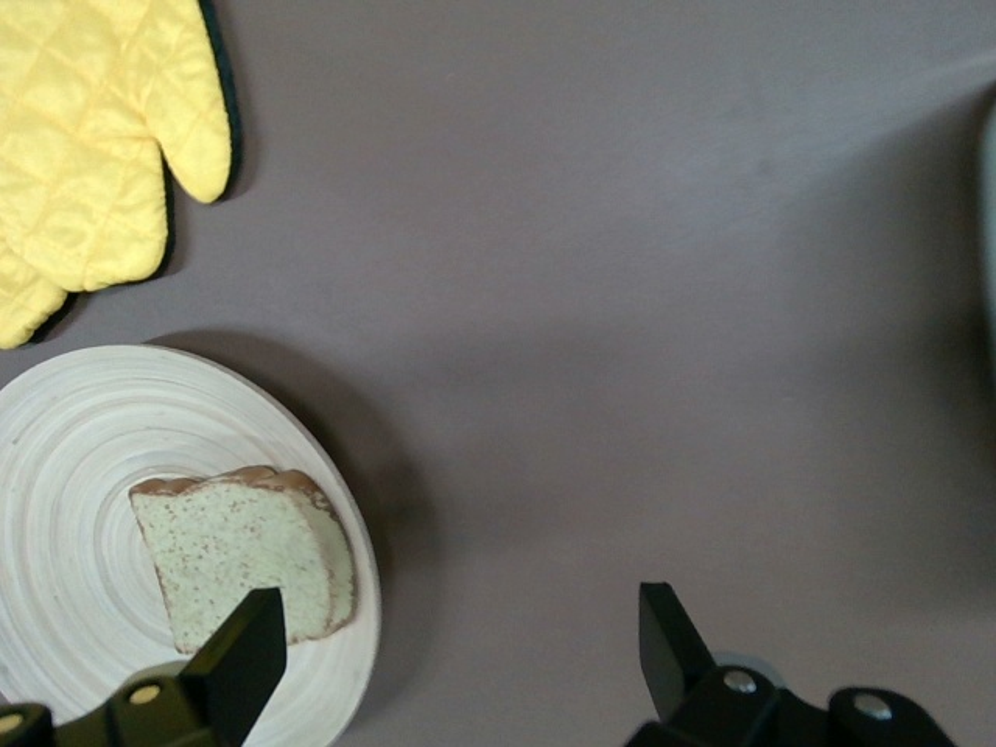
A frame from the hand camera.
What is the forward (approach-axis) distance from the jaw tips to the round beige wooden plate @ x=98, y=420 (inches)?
The round beige wooden plate @ x=98, y=420 is 8.6in ahead.
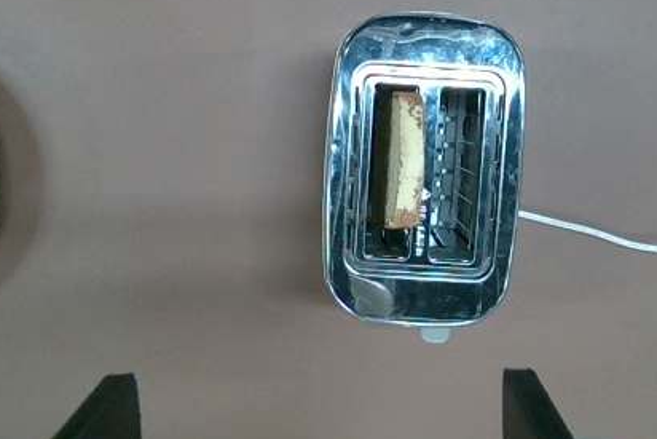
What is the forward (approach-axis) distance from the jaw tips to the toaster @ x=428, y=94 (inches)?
The toaster @ x=428, y=94 is 13.0in ahead.
